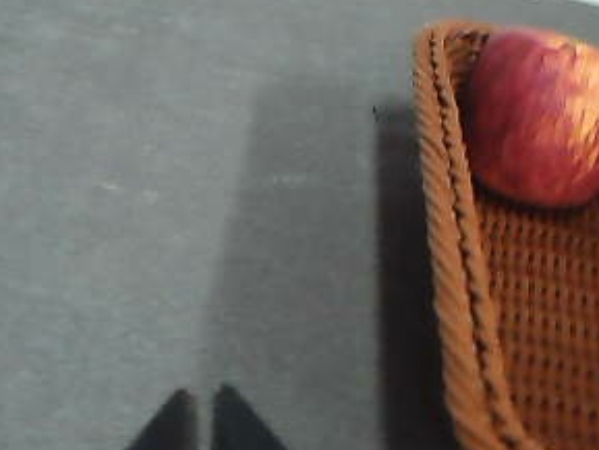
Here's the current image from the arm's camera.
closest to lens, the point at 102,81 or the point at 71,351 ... point at 71,351
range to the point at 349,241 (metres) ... 0.38
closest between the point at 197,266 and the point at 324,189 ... point at 197,266
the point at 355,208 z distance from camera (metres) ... 0.40
